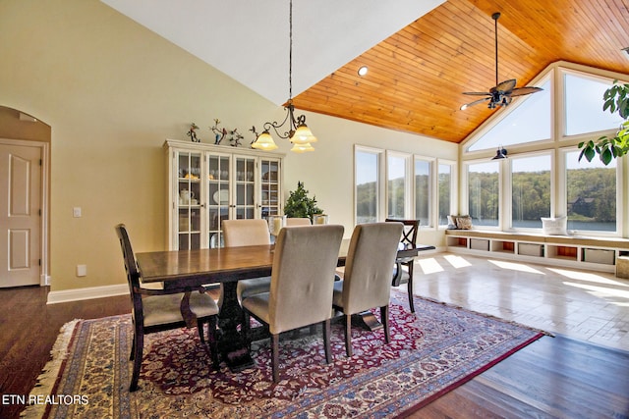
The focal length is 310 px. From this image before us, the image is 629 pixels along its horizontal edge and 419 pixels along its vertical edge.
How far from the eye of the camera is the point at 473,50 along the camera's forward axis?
506 cm

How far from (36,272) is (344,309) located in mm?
4763

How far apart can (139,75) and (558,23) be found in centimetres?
583

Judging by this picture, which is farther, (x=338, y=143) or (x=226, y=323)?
(x=338, y=143)

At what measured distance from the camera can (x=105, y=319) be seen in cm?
303

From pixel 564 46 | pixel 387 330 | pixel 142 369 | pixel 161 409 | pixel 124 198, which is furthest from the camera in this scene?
pixel 564 46

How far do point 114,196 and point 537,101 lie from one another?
7863mm

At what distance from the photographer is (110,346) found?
2.43m

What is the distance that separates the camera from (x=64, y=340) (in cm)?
253

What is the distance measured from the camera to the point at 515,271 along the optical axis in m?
5.34

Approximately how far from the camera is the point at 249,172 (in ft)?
14.4

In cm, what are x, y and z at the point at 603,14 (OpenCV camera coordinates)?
(366, -247, 392)

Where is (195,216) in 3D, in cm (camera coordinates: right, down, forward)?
(-155, 9, 401)

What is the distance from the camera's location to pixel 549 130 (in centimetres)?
626

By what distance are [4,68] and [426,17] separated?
506cm

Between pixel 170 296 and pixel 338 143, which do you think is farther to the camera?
pixel 338 143

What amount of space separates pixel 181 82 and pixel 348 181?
3.19 metres

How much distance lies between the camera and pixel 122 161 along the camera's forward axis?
3.88 meters

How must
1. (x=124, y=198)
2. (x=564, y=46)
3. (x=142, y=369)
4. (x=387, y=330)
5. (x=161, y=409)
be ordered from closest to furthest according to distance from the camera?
(x=161, y=409) → (x=142, y=369) → (x=387, y=330) → (x=124, y=198) → (x=564, y=46)

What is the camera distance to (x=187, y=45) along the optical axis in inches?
163

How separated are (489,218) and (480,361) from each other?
19.7ft

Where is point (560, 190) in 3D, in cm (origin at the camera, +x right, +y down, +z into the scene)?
(485, -37, 611)

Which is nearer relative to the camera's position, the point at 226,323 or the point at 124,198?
the point at 226,323
